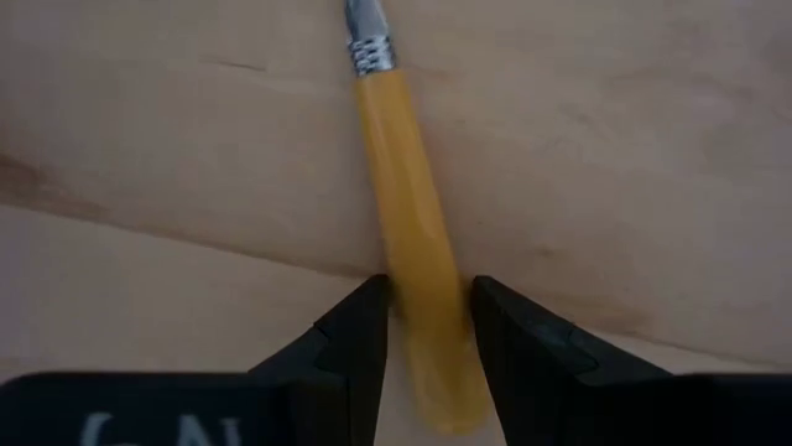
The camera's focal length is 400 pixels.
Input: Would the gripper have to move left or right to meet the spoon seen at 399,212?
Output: Left
